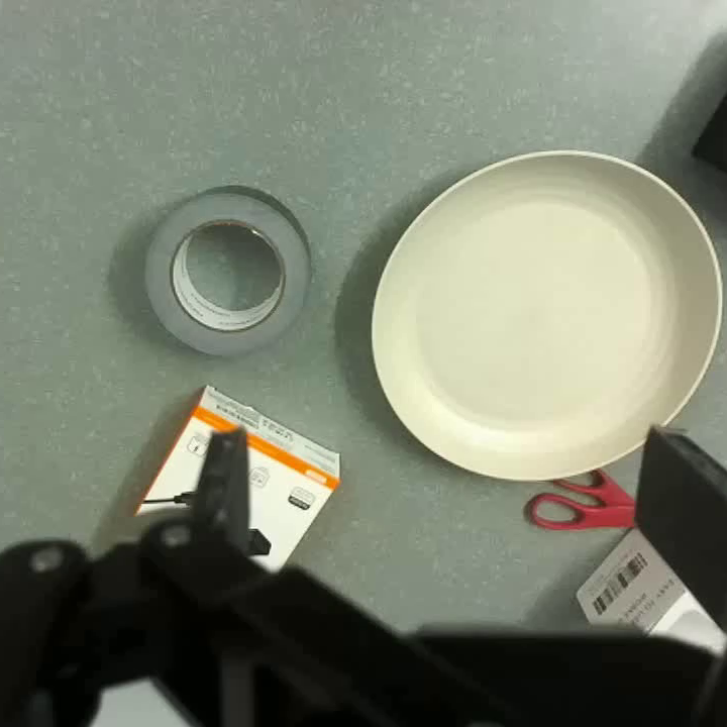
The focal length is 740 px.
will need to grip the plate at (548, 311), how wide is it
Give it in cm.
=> 25.0
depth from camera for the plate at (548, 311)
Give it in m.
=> 0.569
